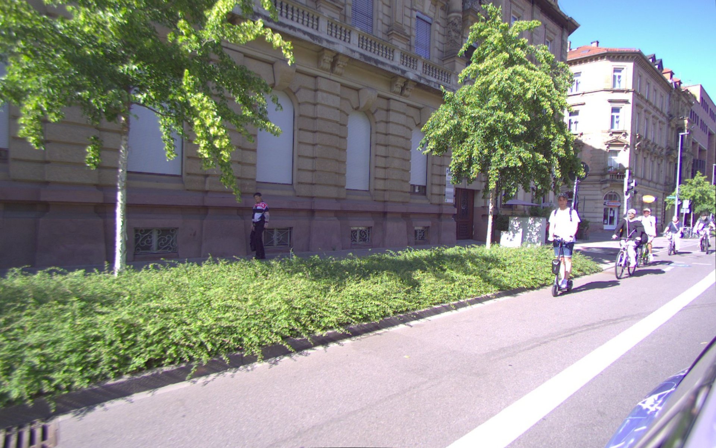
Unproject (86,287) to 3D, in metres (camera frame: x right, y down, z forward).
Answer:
(-3.18, 0.78, 4.41)

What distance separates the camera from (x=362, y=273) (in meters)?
6.73

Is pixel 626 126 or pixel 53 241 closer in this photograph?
pixel 53 241

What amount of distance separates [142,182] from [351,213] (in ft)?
21.7

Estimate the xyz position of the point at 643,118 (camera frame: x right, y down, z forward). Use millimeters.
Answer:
(27799, -9285, 35489)

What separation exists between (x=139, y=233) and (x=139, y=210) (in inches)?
21.3

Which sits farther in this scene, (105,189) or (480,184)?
(480,184)

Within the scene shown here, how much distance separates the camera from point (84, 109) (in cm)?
544

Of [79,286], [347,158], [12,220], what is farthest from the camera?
[347,158]

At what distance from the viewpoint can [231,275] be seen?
17.0 ft

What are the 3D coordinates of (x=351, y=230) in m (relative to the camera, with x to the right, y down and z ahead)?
(-0.05, 0.37, 13.05)

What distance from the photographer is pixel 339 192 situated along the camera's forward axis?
502 inches

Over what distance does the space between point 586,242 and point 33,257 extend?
2191 cm

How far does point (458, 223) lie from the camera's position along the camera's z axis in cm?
1812

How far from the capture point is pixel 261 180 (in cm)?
1127

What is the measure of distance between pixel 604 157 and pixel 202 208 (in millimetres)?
36404

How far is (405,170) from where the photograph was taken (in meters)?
14.9

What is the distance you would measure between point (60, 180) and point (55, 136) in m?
0.90

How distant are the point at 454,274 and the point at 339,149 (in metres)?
6.69

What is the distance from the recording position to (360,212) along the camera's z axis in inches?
530

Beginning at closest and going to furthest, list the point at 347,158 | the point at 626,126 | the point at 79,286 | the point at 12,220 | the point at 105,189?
1. the point at 79,286
2. the point at 12,220
3. the point at 105,189
4. the point at 347,158
5. the point at 626,126

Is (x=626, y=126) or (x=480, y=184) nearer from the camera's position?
(x=480, y=184)

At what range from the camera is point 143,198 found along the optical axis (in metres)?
8.92
